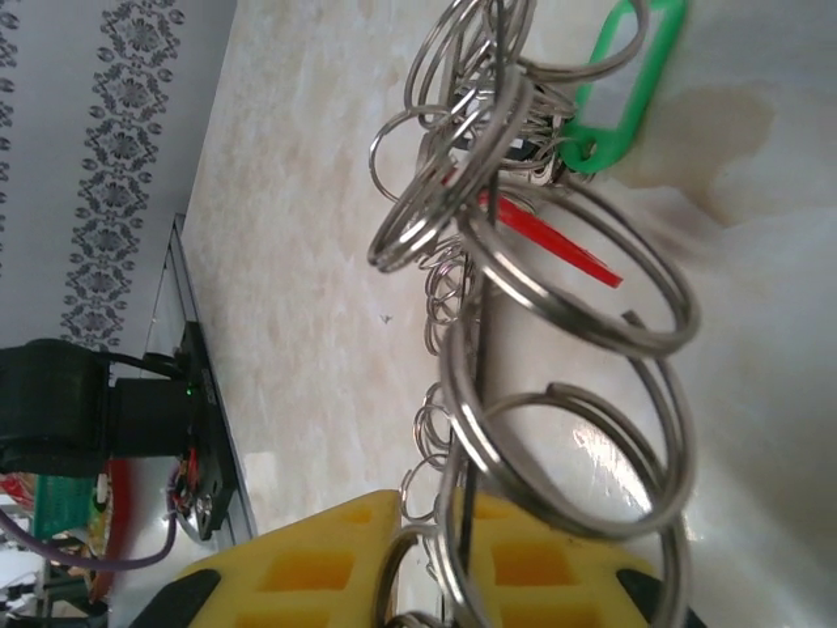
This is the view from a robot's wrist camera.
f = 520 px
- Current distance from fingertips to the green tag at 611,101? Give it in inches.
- 4.4 inches
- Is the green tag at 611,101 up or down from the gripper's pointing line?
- up
